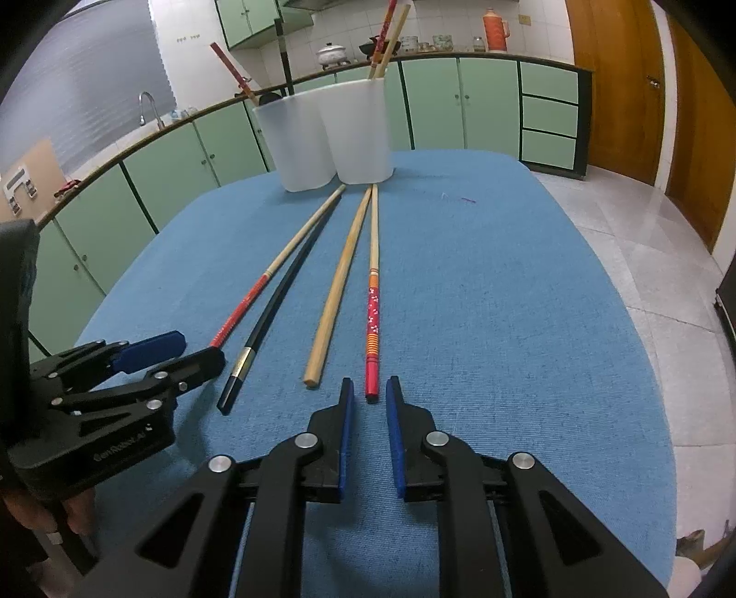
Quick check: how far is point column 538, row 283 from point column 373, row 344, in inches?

4.4 inches.

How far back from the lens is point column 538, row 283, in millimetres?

156 millimetres.

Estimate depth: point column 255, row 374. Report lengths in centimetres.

14.8 centimetres.

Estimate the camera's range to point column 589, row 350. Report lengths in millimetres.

118 millimetres.

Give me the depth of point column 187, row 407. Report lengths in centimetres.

13.9 centimetres.

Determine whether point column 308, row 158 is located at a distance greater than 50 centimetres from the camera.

No.

